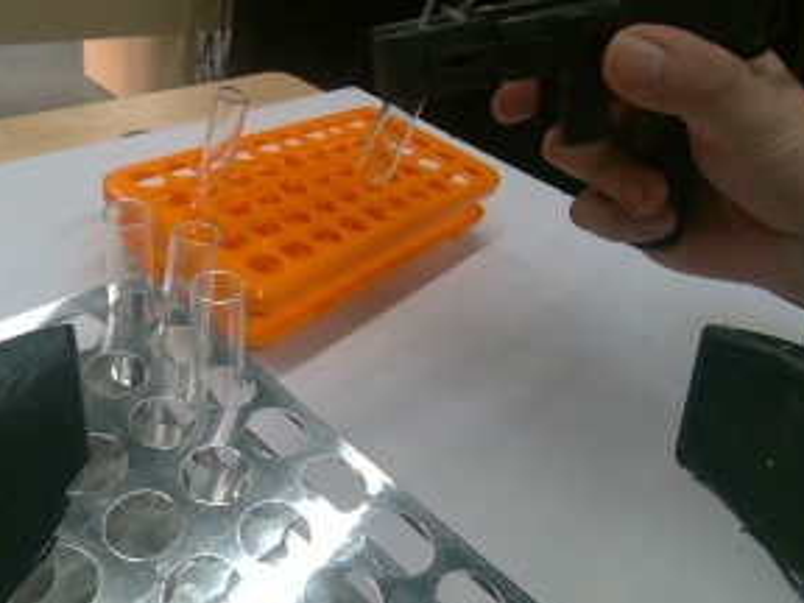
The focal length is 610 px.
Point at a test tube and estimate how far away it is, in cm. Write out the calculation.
Location: (216, 286)
Opposite edges: (217, 271), (224, 405)
Span in pixels = √((224 − 217)² + (405 − 271)²) = 134 px
True span ≈ 4.1 cm
Distance = focal length × true span ÷ span in pixels = 610 × 4.1 ÷ 134 = 18.7 cm
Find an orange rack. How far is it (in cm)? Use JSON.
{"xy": [319, 230], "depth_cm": 32.0}
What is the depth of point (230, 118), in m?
0.26
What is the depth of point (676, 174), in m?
0.24
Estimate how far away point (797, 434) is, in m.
0.07
